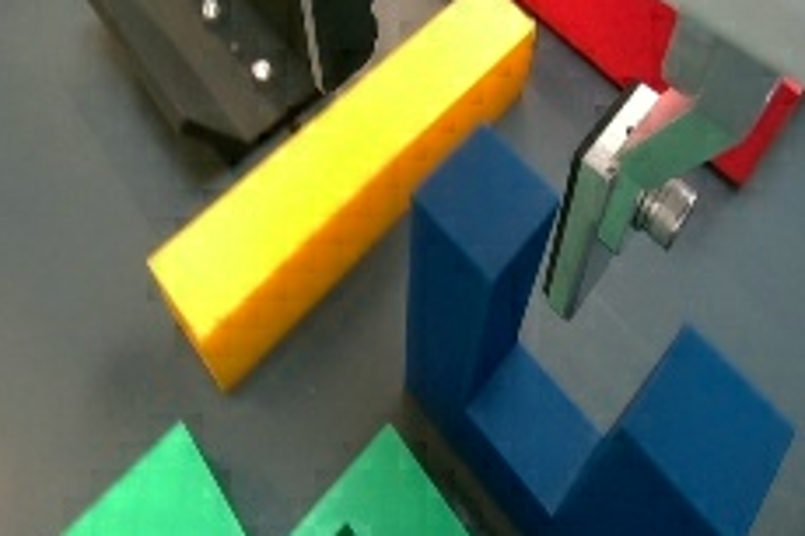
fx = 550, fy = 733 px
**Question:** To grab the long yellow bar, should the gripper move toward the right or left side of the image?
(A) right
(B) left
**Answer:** B

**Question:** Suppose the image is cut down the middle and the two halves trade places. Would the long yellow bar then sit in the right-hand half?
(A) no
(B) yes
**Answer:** B

